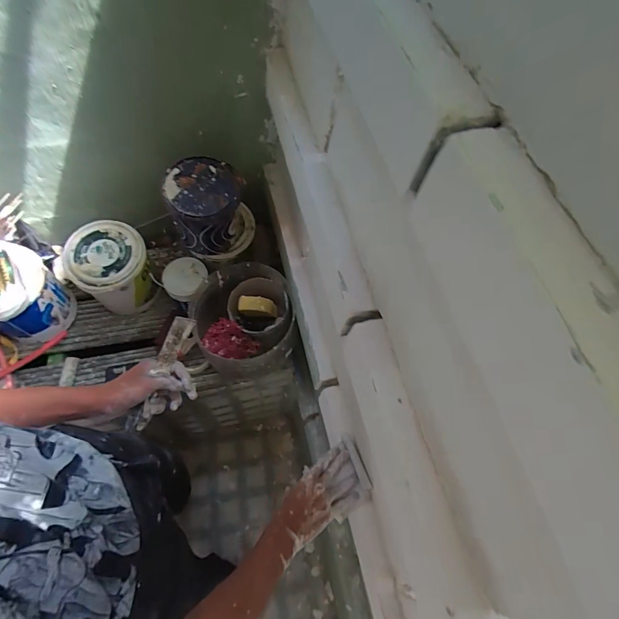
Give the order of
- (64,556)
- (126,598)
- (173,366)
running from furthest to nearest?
(173,366), (126,598), (64,556)

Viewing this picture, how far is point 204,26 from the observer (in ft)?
2.321

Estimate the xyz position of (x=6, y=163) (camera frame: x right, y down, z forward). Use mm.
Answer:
(-628, -304, 783)

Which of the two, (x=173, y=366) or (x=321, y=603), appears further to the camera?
(x=321, y=603)

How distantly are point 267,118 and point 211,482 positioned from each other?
1.217 m

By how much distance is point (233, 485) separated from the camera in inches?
54.27

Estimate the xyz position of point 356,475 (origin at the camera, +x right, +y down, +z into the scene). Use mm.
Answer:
(82, 289, 656)

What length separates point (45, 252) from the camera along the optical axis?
971 mm

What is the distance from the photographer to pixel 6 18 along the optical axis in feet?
1.885

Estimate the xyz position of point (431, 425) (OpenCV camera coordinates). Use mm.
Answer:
(129, 122, 397)

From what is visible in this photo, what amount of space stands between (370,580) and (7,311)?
2.874 feet

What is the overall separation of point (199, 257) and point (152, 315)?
239mm

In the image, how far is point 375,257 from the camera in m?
0.479

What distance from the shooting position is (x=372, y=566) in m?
0.618

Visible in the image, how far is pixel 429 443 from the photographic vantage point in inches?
16.41

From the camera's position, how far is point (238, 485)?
54.26 inches

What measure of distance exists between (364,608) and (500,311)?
0.885 m

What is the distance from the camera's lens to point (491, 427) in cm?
26.0

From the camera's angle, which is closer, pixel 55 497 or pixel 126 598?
pixel 55 497

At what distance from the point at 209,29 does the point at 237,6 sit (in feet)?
0.242

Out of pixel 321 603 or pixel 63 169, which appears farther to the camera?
pixel 321 603

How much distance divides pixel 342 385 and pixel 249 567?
34.0 cm

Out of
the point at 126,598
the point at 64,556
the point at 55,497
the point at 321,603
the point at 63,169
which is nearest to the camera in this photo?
the point at 64,556
